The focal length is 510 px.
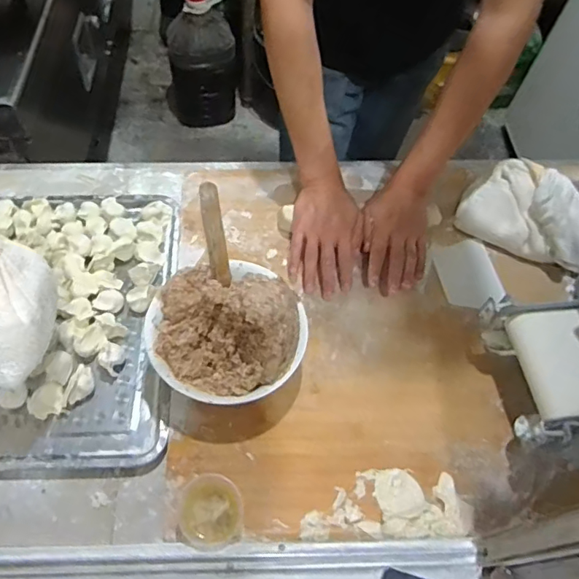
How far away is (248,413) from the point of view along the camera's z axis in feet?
2.053

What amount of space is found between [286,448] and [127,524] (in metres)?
0.203

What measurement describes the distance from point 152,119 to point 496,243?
5.424 feet

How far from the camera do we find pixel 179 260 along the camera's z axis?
0.747 m

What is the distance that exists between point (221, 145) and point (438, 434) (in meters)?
1.621

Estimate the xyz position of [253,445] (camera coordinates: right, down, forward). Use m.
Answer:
(-0.044, 0.187, 0.607)

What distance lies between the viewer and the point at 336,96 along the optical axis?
40.65 inches

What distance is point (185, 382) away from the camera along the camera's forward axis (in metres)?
0.589

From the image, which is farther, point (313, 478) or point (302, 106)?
point (302, 106)

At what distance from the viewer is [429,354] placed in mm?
693

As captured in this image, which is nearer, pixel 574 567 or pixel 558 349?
pixel 574 567

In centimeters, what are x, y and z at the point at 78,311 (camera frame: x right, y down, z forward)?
(-29.0, 2.9, 67.8)

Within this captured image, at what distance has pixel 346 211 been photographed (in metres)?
0.725

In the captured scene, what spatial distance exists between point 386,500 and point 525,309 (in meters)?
0.276

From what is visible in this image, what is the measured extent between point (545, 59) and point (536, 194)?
4.598 feet

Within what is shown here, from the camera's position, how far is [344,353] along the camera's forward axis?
688 millimetres

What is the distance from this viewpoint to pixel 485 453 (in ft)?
2.062

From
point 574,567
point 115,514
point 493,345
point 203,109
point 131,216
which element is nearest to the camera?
point 574,567

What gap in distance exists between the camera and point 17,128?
0.919 metres

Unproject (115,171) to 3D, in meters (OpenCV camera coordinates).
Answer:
(-0.302, -0.206, 0.862)

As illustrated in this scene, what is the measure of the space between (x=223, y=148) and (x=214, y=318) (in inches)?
60.85

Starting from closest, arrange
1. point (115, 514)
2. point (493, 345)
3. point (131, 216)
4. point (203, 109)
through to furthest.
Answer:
point (115, 514) → point (493, 345) → point (131, 216) → point (203, 109)

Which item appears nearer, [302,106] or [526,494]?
[526,494]
